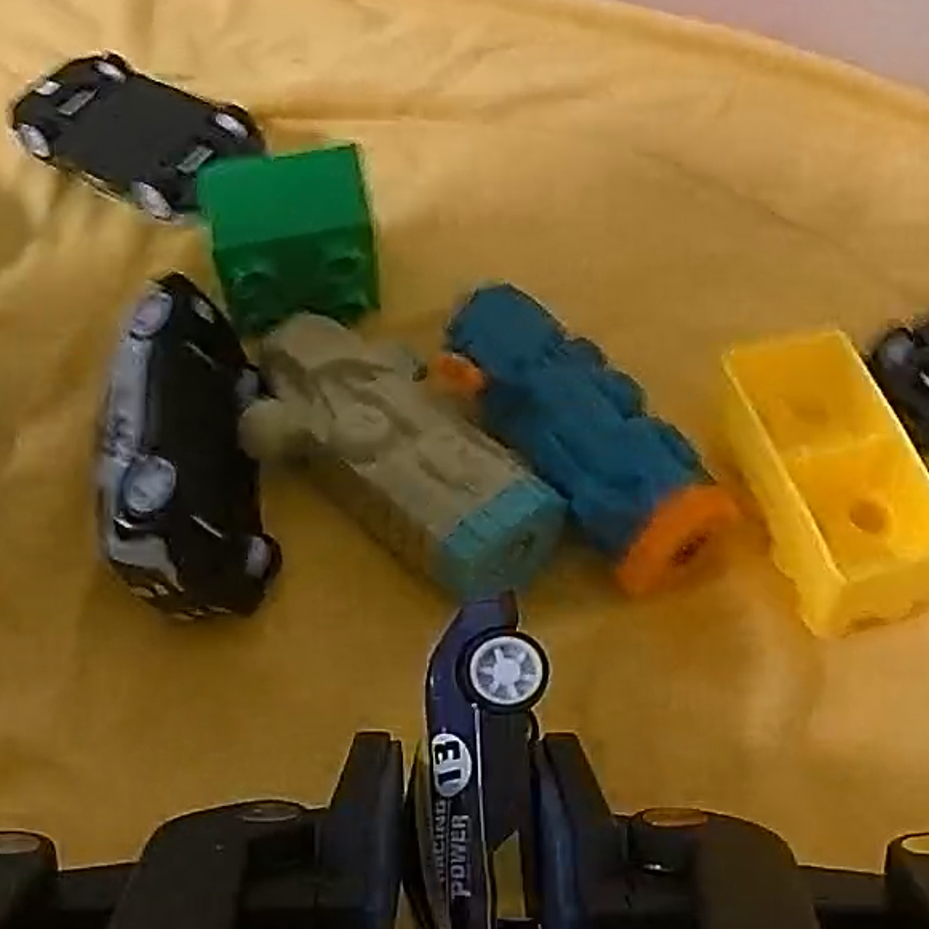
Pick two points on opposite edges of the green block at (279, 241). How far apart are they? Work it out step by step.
Real size ~ 2.9 cm
Endpoints: (211, 250), (373, 229)
Apparent size = sqrt((373 - 211)**2 + (250 - 229)**2) = 163 px
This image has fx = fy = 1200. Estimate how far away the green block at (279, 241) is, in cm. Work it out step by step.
Distance from the camera = focal length * real size / apparent size = 1200 * 2.9 / 163 = 21.3 cm
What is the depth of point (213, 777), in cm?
16.8
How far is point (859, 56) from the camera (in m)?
0.246
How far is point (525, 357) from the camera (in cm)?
18.9
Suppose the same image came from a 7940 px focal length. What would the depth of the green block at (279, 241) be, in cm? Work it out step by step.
Distance from the camera = focal length * real size / apparent size = 7940 * 2.9 / 163 = 141.3 cm
